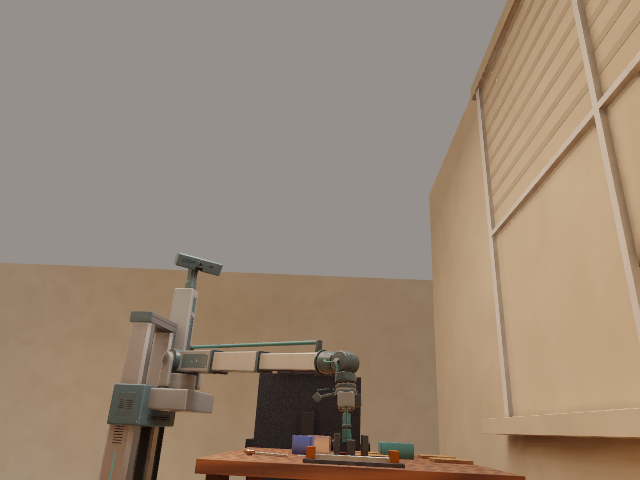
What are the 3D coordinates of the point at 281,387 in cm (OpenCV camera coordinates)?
(-19.5, 74.6, 240.8)

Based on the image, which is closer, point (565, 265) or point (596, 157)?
point (596, 157)

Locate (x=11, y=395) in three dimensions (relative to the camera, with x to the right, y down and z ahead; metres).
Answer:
(-3.774, 1.903, 5.824)

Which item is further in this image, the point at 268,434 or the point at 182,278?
the point at 182,278

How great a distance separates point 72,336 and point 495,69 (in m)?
5.85

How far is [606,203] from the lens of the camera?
137.3 cm

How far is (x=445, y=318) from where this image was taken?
3283 millimetres

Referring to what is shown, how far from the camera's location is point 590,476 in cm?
140.2

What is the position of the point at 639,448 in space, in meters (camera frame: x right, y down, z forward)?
(0.796, 0.519, 1.186)

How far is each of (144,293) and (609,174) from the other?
591.8cm

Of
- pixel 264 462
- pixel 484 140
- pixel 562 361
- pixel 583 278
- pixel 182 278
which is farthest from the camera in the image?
pixel 182 278

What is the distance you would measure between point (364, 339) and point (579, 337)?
4615 mm

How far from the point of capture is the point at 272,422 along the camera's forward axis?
2348 millimetres

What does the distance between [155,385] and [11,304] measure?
5.09 meters

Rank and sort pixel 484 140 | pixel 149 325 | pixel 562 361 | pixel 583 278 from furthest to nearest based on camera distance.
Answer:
pixel 484 140 > pixel 149 325 > pixel 562 361 > pixel 583 278

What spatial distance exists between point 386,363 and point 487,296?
12.141 ft

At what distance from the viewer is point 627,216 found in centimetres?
126.5

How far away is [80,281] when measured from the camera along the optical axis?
6.35 meters

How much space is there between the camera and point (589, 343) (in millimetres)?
1435

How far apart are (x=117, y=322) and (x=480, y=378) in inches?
198.62

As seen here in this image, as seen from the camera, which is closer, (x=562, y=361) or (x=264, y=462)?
(x=264, y=462)

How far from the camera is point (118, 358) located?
5.97 metres

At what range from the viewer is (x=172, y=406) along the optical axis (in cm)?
206.6
